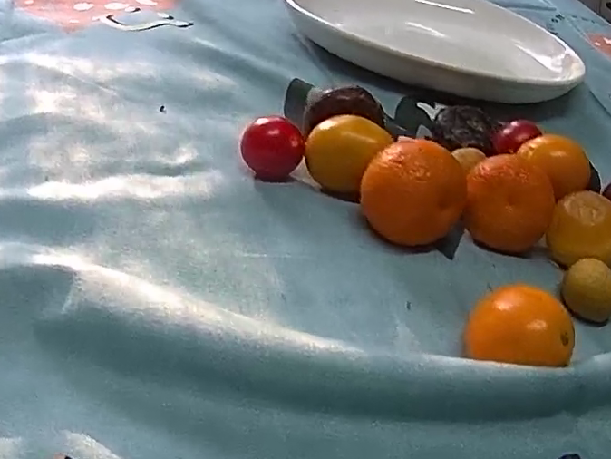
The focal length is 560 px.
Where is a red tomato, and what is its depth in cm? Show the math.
Position in the image: (270, 148)
Edge pixels: (271, 116), (271, 180)
Size in the image = 180 - 116 = 64 px
Real size ≈ 3.0 cm
Distance = focal length · real size / size in the image = 560 · 3.0 / 64 = 26.2 cm
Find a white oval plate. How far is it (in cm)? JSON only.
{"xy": [416, 33], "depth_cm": 44.6}
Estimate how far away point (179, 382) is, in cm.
17.3
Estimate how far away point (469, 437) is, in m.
0.173
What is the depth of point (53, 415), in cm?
16.0
